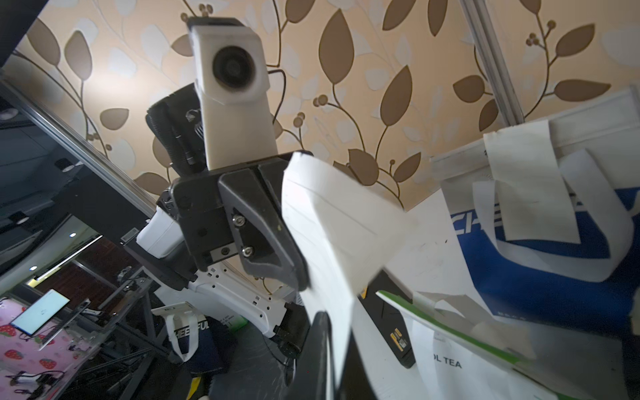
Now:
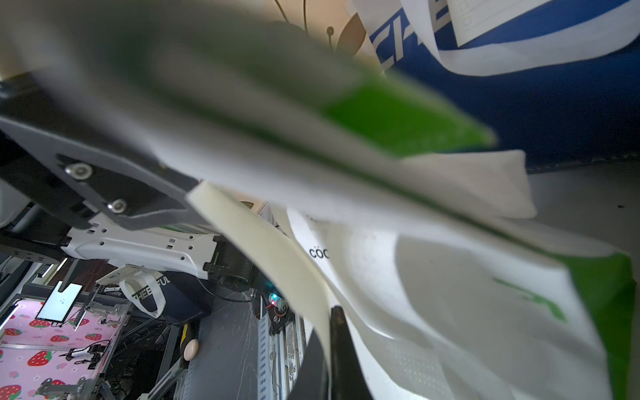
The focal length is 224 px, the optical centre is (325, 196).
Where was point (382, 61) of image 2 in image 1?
[456, 229]
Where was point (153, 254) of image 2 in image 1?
[242, 305]
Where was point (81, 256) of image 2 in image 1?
[194, 291]
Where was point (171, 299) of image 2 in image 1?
[202, 346]
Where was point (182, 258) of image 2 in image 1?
[261, 316]
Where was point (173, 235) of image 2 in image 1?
[259, 294]
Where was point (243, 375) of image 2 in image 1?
out of view
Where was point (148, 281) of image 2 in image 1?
[190, 322]
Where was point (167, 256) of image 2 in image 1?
[251, 310]
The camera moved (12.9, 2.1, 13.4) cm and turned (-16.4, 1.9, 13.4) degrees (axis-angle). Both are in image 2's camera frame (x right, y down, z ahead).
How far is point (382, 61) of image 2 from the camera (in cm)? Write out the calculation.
Same point in image 1: (456, 229)
Lens distortion: small, but non-square pixels can throw off triangulation
Depth ≈ 21.1 cm
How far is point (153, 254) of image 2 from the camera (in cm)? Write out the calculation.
Same point in image 1: (242, 305)
Lens distortion: small, but non-square pixels can throw off triangulation
Depth ≈ 36.1 cm
